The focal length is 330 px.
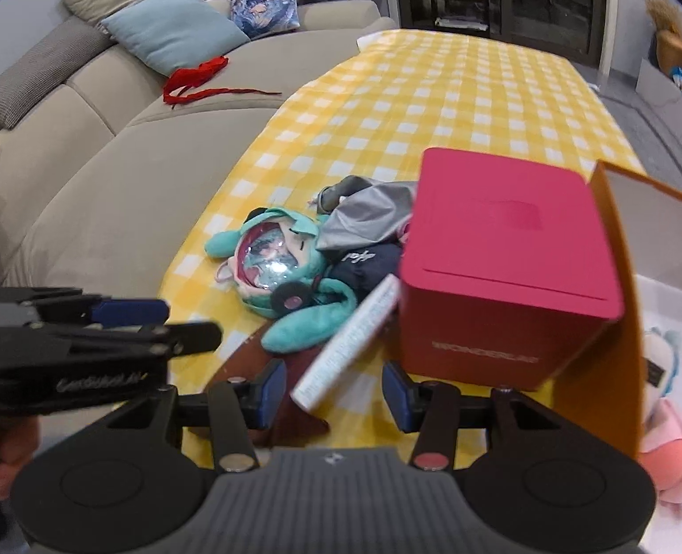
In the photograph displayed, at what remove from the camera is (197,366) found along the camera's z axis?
26.6cm

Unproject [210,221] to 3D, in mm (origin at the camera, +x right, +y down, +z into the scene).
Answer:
(-159, -68, 378)

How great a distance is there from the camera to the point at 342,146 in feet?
1.420

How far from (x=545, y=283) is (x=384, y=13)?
273.3cm

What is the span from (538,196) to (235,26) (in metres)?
1.336

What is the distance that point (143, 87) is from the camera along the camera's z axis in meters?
0.818

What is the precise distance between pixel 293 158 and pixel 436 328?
0.340 metres

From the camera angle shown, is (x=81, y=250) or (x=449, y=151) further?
(x=81, y=250)

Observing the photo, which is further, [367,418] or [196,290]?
[196,290]

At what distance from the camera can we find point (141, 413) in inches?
2.81

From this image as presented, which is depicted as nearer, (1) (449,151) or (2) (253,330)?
(1) (449,151)

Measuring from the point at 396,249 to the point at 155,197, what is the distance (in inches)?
15.53

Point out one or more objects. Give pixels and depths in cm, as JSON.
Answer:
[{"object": "packet", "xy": [349, 340], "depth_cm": 19.3}]

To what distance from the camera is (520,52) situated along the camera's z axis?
26.21 inches

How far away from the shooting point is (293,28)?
40.61 inches

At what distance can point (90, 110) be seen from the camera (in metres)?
0.690

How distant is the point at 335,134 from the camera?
0.456 m

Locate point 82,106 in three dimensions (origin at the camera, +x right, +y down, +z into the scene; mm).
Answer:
(-769, -524, 665)
